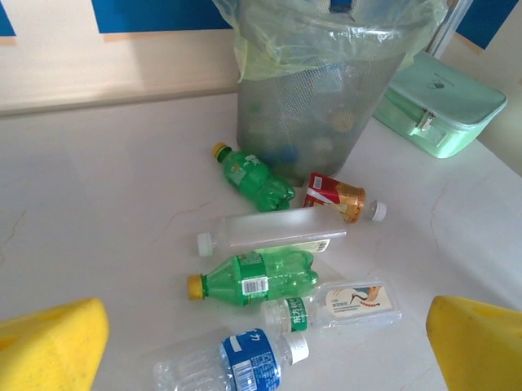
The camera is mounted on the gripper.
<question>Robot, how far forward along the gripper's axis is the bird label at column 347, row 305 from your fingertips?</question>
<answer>About 20.8 centimetres</answer>
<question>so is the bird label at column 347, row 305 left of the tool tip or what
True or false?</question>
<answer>False</answer>
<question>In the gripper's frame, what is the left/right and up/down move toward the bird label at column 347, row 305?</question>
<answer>Right by 9.6 centimetres; down by 20.3 centimetres</answer>
